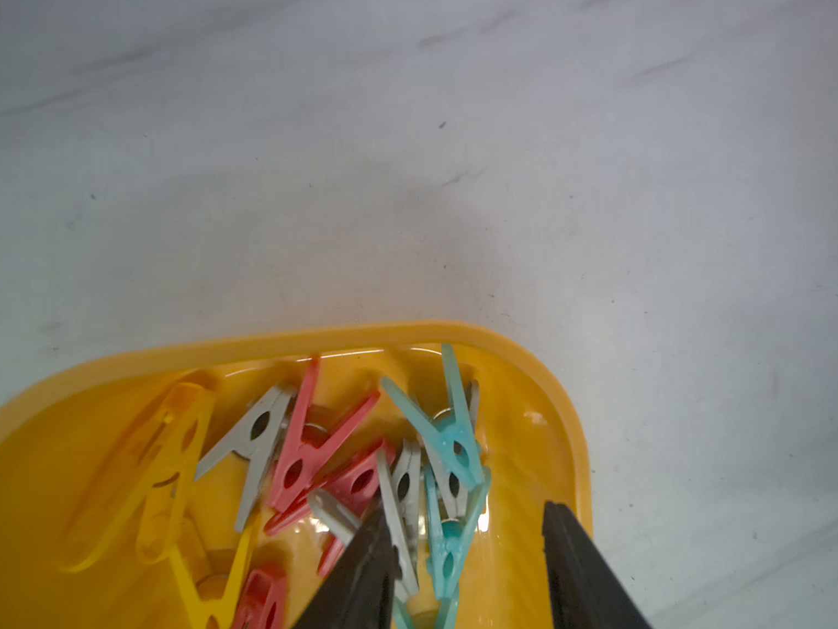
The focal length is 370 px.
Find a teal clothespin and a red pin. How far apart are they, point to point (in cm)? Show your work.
Teal clothespin: pixel (450, 535), depth: about 15.6 cm
Red pin: pixel (260, 606), depth: about 14.4 cm
Offset in the image plane: about 7.7 cm
Depth offset = 15.6 - 14.4 = 1.2 cm
Total distance = sqrt(offset in the image plane^2 + depth offset^2) = sqrt(7.7^2 + 1.2^2) = 7.8 cm
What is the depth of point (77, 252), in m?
0.130
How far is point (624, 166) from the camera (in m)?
0.168
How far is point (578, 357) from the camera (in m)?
0.175
